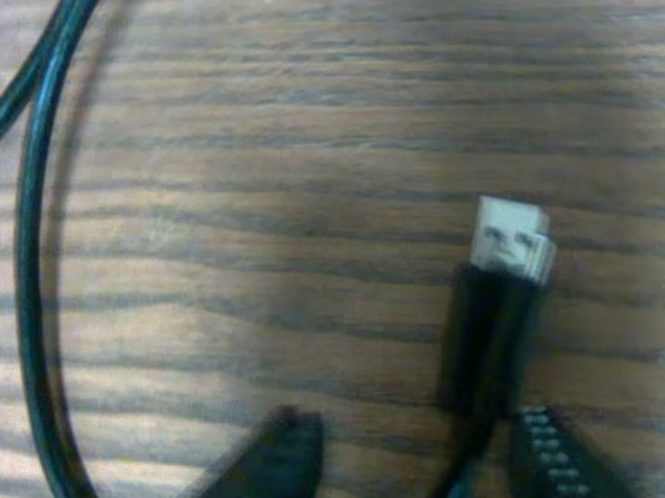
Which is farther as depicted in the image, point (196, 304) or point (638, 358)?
point (196, 304)

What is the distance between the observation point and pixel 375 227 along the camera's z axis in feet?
0.385

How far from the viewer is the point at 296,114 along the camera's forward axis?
4.94 inches

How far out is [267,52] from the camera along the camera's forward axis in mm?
129

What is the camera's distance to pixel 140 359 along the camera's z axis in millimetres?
129

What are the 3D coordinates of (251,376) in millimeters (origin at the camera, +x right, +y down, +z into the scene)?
(-16, 27, 122)

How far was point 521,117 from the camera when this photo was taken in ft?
0.364

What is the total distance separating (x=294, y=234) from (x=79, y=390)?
0.059 metres

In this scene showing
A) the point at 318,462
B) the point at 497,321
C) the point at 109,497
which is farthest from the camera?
the point at 109,497

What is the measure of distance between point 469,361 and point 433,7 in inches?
2.99

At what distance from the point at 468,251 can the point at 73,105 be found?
10.0cm

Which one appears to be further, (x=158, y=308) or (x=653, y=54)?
(x=158, y=308)

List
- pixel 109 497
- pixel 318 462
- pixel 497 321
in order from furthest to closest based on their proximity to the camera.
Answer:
pixel 109 497, pixel 497 321, pixel 318 462

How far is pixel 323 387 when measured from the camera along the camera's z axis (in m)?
0.117

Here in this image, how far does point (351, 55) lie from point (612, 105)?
57 millimetres

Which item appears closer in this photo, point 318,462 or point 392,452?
point 318,462

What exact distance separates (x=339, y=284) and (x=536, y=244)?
0.041m

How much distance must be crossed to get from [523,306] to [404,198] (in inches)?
1.30

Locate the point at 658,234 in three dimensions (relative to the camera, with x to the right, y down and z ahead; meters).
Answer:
(0.064, -0.003, 0.101)

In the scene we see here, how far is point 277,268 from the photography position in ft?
0.403

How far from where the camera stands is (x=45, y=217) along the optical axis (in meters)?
0.140

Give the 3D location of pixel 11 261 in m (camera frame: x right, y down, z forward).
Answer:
(-0.073, 0.003, 0.141)

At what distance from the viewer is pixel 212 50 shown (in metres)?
0.133
